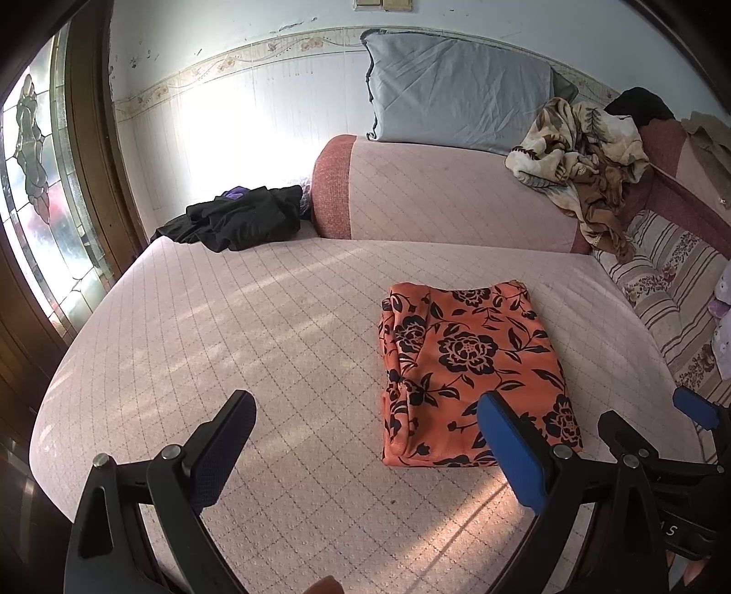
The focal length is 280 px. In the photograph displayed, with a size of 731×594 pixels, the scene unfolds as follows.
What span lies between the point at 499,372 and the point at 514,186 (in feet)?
1.751

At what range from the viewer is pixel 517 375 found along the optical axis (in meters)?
0.290

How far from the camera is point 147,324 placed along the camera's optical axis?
0.424 meters

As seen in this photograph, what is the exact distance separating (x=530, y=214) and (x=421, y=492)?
2.215ft

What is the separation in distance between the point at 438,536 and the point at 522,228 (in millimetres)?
689

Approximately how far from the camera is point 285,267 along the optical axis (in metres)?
0.550

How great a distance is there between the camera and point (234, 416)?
87 millimetres

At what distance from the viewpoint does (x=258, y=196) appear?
0.604 metres

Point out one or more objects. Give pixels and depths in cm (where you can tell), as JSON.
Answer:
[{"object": "pink quilted bed", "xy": [274, 320], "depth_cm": 43.7}, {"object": "stained-glass window", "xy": [41, 192]}, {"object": "crumpled black garment", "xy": [238, 220], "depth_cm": 57.2}]

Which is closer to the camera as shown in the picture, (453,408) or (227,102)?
(453,408)

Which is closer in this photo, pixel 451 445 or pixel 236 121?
pixel 451 445

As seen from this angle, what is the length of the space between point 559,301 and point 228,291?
653 millimetres

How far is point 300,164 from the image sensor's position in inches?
33.20

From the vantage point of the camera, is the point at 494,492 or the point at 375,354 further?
the point at 375,354

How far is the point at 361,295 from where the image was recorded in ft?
1.590

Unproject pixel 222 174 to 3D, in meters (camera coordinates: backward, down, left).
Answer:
(-0.862, -0.522, 0.532)

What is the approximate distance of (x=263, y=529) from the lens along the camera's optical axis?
0.678 ft

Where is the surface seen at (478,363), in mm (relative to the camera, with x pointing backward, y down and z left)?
(-307, 58, -134)
